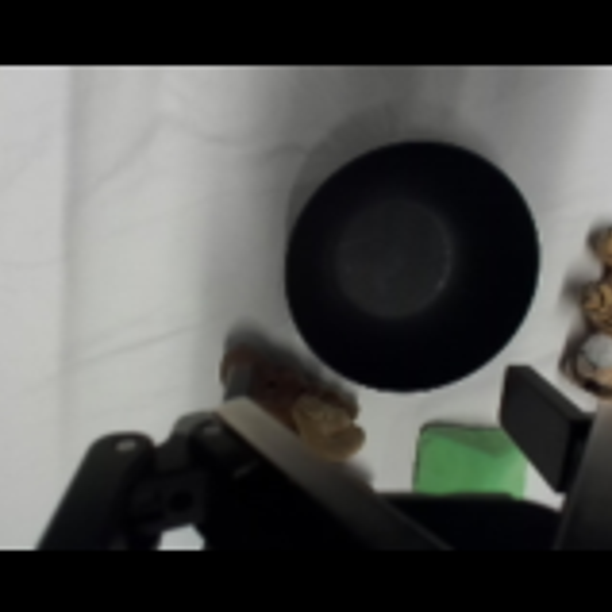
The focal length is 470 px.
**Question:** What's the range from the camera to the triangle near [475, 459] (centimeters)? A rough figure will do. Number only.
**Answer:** 39

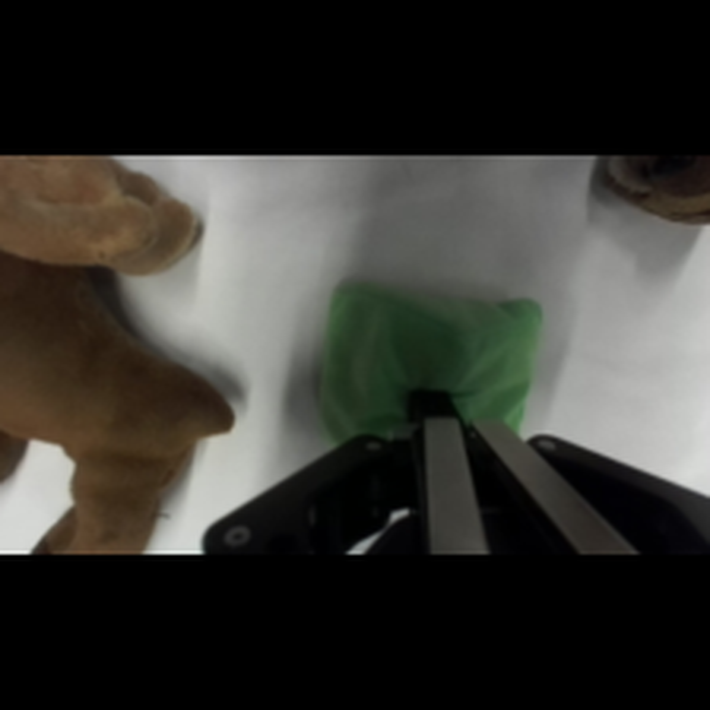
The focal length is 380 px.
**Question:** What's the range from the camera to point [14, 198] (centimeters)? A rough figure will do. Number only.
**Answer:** 11

